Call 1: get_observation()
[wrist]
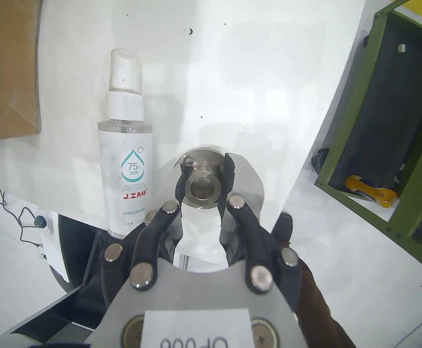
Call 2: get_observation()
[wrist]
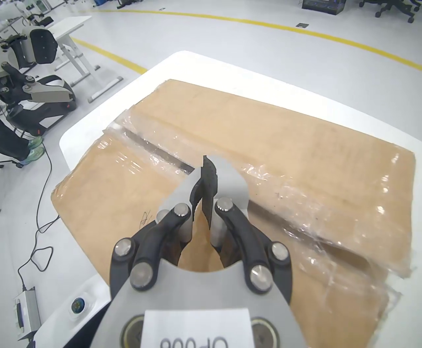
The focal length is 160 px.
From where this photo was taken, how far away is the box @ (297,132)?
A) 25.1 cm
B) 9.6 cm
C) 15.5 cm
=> C)
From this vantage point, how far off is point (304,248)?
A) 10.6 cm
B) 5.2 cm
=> A)
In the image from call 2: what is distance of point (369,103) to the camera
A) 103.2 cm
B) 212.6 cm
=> A)
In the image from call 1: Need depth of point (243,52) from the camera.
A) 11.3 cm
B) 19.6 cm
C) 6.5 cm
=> A)
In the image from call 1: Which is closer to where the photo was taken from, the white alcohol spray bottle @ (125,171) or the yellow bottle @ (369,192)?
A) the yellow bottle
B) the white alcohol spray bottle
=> B)
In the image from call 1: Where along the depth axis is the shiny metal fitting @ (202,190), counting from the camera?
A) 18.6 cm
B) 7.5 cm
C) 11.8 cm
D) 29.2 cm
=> C)
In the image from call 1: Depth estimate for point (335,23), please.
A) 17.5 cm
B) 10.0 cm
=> B)
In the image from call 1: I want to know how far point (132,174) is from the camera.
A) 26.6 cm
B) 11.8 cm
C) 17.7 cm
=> B)
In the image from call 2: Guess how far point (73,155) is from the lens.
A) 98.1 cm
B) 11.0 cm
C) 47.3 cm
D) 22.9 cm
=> C)
